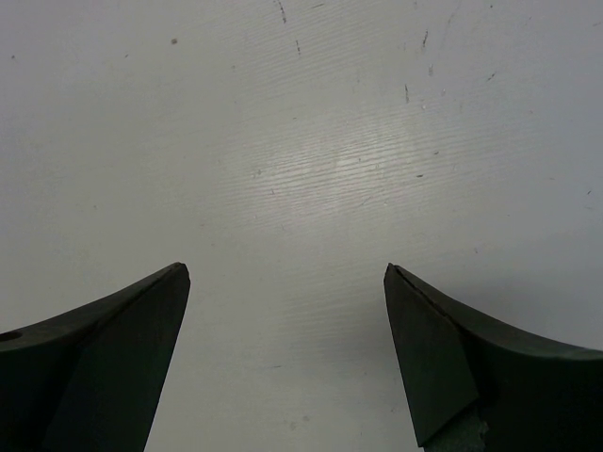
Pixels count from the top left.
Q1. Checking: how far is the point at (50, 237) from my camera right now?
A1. 40 centimeters

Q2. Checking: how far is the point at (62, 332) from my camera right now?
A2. 8 centimeters

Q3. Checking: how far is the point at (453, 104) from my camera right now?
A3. 29 centimeters

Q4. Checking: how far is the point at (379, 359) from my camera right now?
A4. 31 centimeters

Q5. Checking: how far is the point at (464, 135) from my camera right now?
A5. 29 centimeters

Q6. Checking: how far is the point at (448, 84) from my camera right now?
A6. 29 centimeters

